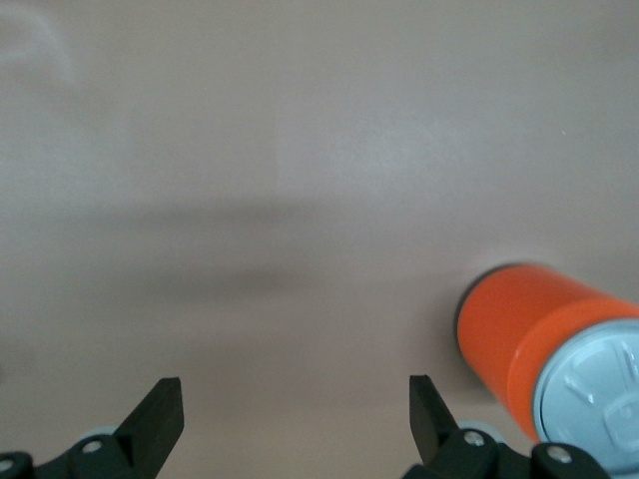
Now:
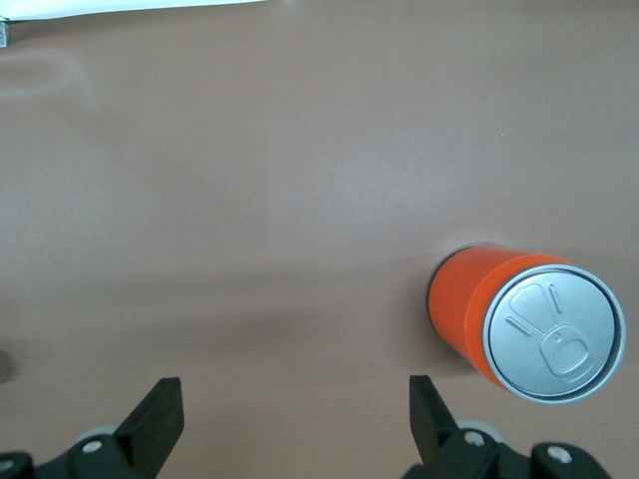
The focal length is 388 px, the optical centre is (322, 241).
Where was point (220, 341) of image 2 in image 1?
[220, 356]
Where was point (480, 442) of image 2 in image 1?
on the gripper
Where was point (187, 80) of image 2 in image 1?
[182, 49]
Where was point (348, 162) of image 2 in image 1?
[375, 158]
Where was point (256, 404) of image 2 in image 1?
[258, 423]
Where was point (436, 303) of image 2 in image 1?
[469, 332]
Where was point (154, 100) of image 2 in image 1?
[142, 73]
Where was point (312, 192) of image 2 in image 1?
[329, 192]
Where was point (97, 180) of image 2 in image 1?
[78, 168]
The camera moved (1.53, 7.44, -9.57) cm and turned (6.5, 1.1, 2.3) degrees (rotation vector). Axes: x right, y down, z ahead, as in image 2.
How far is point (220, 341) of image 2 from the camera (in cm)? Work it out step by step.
Same point in image 1: (220, 356)
Lens distortion: small
Corrected for the turn = (220, 356) rotated by (-6.5, -1.1, -2.3) degrees = (213, 411)
Disparity in y = 411 - 341 = 70 px
Pixels from centre = 411 - 241 = 170 px
Depth = (focal length * move down - pixels from centre * move ahead) / disparity = (388 * 7.44 - 170 * (-9.57)) / 70 = (2886.72 - (-1626.9)) / 70 = 4513.62 / 70 = 64.5 cm
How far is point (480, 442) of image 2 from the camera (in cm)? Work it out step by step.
Same point in image 1: it moves with the camera, so can't triangulate
Depth ≈ 10.1 cm
